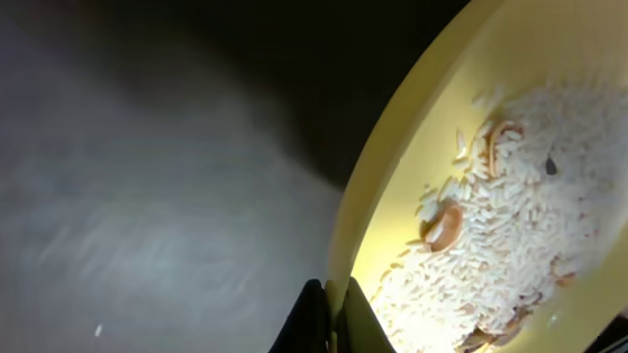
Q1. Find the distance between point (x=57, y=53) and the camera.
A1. 14.0 cm

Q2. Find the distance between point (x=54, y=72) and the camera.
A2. 14.2 cm

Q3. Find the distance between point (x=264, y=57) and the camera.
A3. 16.8 cm

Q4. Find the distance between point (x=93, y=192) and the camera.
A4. 16.0 cm

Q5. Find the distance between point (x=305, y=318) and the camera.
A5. 7.2 cm

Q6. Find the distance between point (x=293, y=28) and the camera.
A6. 16.9 cm

